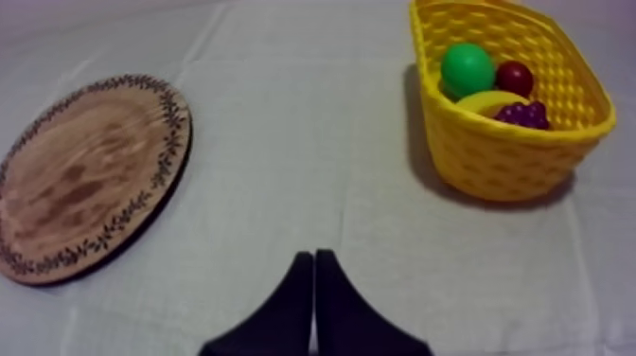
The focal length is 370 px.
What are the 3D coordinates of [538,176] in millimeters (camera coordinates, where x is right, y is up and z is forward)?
(167, 2, 261)

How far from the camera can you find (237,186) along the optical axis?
1.078 feet

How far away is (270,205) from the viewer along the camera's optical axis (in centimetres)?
31.5

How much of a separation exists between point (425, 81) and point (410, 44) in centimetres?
24.3

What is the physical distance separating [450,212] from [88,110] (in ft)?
1.489

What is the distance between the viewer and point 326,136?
1.189 feet

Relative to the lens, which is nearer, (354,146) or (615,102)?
(354,146)

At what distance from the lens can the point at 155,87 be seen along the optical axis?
0.412m

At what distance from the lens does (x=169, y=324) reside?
24.9 cm

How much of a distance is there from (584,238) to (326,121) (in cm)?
28.3

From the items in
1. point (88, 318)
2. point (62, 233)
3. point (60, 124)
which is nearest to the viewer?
point (88, 318)

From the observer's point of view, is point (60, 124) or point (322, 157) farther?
point (60, 124)

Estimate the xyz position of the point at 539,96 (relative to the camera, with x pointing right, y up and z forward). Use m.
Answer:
(0.242, 0.096, 0.365)

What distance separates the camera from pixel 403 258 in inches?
11.09

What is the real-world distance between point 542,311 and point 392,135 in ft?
0.715

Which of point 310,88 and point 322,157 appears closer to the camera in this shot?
point 322,157

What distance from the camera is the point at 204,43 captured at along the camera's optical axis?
1.586 feet

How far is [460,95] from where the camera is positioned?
1.211 ft

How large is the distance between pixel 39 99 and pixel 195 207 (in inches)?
15.53

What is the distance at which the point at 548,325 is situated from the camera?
9.37 inches

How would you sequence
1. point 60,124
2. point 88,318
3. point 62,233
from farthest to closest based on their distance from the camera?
point 60,124
point 62,233
point 88,318

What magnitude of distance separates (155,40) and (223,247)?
0.395m

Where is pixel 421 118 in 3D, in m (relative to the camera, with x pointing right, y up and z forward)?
(0.097, 0.064, 0.376)
